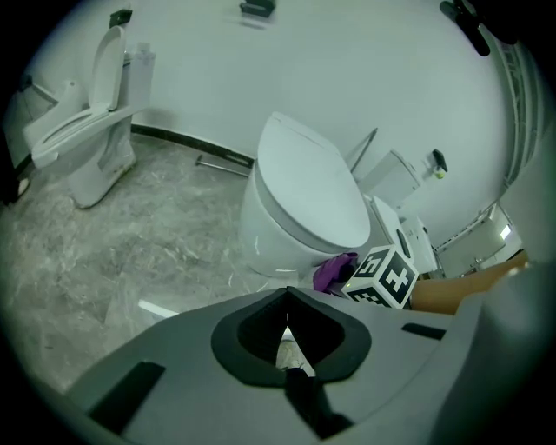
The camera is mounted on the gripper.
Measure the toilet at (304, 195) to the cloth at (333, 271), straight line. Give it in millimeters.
176 mm
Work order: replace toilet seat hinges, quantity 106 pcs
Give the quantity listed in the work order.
The work order lists a quantity of 106 pcs.
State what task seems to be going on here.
Someone seems to be cleaning or wiping a toilet with a cloth.
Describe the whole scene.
The view shows a room with white walls and a grey, marbled floor, with a white toilet with its lid down near the middle and another with its lid up on the left. A purple cloth and a cube with black and white marker patterns are on the right, near someone's bare arm. The grey and black body of the gripper fills the bottom of the view.
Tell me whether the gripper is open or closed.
Its jaws can't be seen clearly
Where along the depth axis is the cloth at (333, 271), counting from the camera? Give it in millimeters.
273 mm
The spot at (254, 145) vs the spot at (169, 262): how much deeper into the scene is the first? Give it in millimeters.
462 mm
